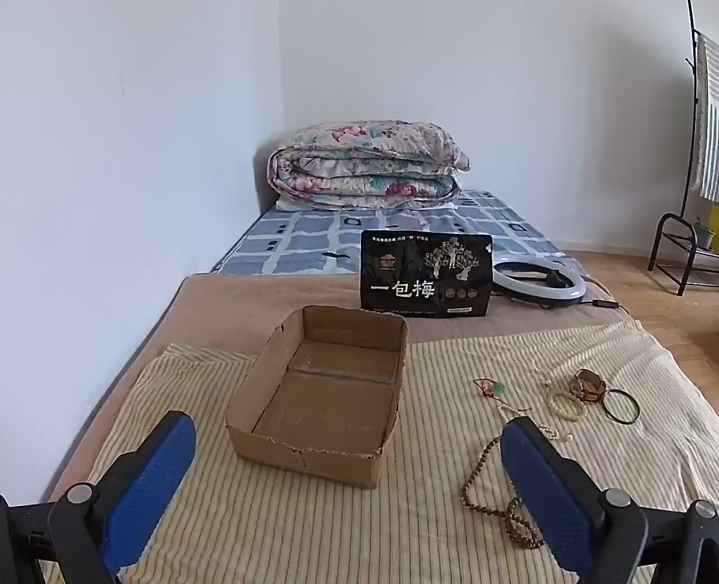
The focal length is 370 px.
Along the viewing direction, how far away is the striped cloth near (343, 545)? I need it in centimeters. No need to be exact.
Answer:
29 cm
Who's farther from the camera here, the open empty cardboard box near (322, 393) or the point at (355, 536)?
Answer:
the open empty cardboard box near (322, 393)
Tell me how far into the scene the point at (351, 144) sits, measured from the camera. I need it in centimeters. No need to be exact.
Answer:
123 cm
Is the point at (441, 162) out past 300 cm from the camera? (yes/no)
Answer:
no
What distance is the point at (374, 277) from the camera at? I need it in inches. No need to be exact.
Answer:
25 in
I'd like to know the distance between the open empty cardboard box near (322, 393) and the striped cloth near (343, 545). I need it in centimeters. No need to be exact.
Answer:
21 cm
